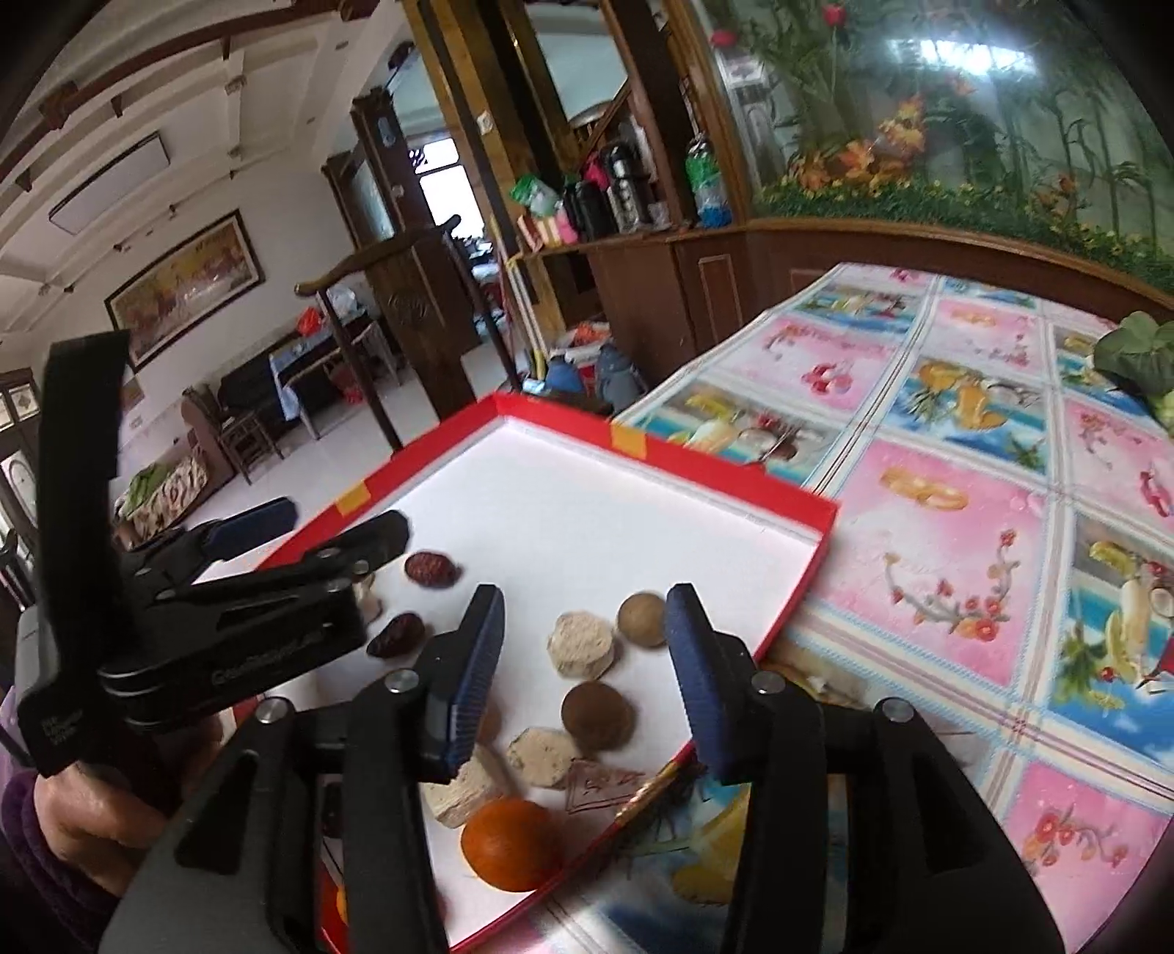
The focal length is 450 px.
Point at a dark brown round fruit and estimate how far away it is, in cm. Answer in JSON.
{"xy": [599, 718], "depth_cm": 13.8}
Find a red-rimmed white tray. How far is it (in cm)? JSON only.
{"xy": [661, 448], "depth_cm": 23.3}
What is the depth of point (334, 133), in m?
2.759
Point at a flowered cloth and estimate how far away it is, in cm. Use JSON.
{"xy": [954, 514], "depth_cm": 16.9}
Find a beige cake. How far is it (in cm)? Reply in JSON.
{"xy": [582, 646], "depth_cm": 15.9}
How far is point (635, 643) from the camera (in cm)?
16.3
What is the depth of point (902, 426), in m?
0.230
